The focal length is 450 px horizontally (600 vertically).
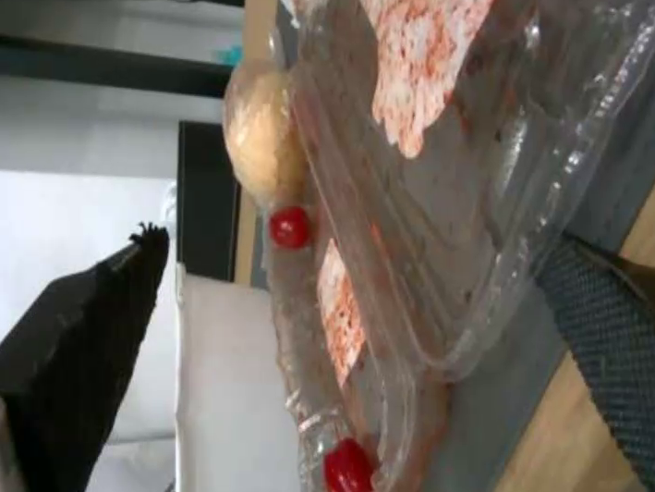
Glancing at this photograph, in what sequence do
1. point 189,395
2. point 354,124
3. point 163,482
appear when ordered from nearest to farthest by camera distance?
point 354,124
point 189,395
point 163,482

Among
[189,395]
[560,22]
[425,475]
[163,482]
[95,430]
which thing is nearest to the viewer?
[95,430]

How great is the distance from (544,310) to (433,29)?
77 millimetres

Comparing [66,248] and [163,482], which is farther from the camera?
[163,482]

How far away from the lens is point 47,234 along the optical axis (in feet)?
2.502

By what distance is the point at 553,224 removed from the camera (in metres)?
0.123

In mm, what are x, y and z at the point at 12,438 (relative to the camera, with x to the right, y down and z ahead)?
(-51, 24, 72)

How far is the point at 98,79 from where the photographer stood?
0.824 metres

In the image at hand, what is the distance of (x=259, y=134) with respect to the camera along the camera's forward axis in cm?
32.6

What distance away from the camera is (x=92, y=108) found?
87.2 centimetres

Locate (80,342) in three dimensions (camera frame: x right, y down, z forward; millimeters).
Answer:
(-48, 14, 86)

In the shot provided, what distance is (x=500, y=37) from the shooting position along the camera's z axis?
0.445ft

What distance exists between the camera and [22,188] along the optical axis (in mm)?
716

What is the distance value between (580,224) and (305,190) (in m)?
0.233

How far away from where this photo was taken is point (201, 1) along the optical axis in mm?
1406

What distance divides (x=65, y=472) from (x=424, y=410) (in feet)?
0.420

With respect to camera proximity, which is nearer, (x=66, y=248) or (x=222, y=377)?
(x=222, y=377)

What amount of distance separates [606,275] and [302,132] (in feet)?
0.640

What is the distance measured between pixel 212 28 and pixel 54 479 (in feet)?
4.478

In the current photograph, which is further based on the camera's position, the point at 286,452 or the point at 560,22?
the point at 286,452

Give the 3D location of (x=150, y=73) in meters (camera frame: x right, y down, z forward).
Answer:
(-0.344, -0.251, 0.859)

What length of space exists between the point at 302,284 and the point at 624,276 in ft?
0.711

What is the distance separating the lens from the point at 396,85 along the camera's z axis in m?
0.173
